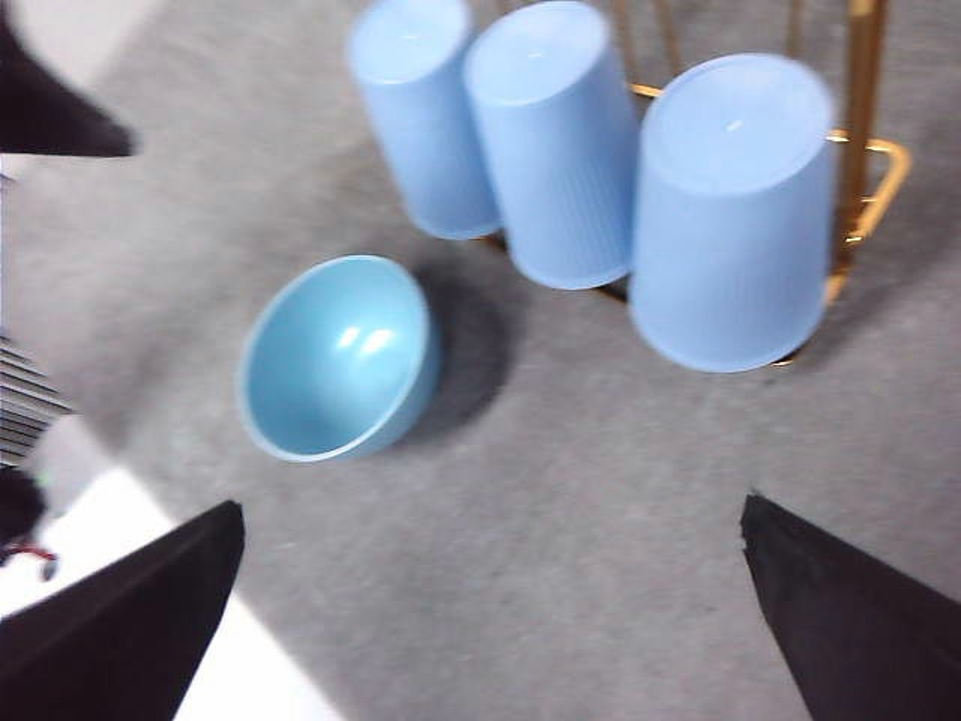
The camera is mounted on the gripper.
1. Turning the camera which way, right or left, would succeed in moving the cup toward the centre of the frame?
right
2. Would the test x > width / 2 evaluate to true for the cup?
yes
